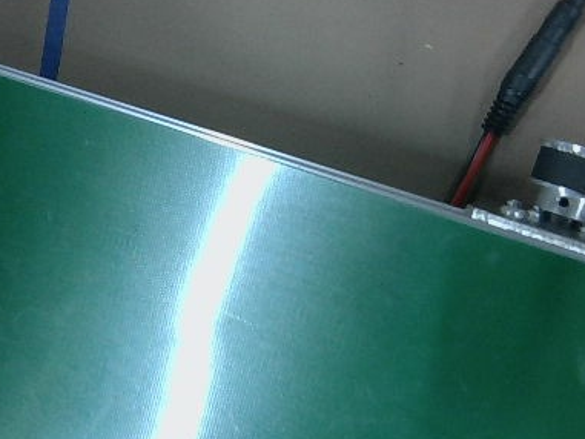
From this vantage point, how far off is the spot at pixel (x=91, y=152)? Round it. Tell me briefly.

About 24 cm.

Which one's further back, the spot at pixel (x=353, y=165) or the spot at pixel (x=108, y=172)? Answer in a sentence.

The spot at pixel (x=353, y=165), it's more distant.

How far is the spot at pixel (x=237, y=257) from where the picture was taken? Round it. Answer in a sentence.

The camera is 23 cm from the spot at pixel (x=237, y=257).

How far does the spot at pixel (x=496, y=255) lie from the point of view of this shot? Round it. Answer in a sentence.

It's 20 cm away.

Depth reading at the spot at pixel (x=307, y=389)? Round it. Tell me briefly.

Estimated at 22 cm.

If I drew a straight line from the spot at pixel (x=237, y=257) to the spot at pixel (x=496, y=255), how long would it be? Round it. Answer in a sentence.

I get 8 cm.

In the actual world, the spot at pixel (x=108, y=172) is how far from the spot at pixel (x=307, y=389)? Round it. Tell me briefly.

roughly 10 cm

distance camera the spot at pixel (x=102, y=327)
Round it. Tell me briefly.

Depth: 25 cm.

